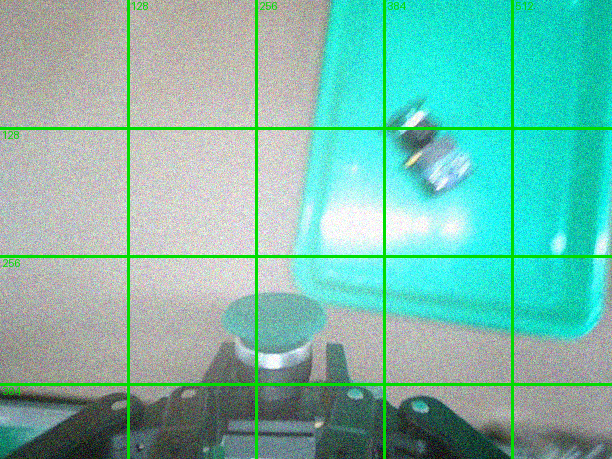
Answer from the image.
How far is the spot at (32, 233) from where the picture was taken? I'd say 32.2 cm.
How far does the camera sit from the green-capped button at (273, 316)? I'd estimate 13.1 cm.
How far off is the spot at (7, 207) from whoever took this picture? Close to 32.5 cm.
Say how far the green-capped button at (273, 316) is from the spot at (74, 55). That's roughly 34.8 cm.
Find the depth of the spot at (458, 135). Its depth is about 33.1 cm.
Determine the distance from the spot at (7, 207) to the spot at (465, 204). Best guess: 40.5 cm.
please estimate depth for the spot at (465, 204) I'd say 32.5 cm.
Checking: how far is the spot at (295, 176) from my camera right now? About 32.6 cm.
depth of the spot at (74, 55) Looks like 33.8 cm.
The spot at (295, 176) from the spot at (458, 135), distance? Roughly 15.1 cm.
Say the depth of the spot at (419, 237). About 32.2 cm.
